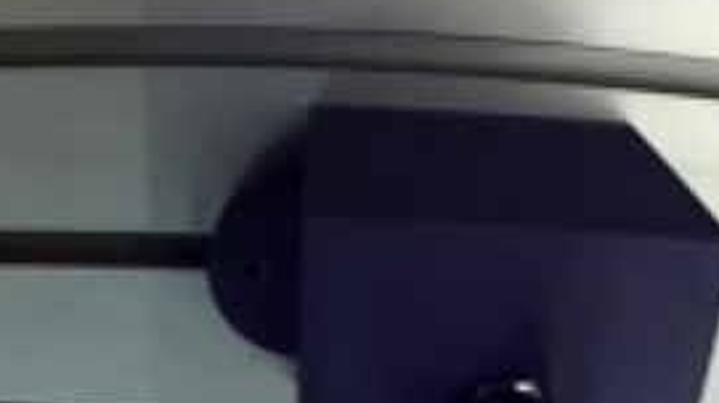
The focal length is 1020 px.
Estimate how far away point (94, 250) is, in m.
0.25
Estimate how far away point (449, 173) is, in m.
0.19
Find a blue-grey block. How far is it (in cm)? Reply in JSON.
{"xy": [516, 253], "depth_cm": 16.6}
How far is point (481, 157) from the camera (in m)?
0.20
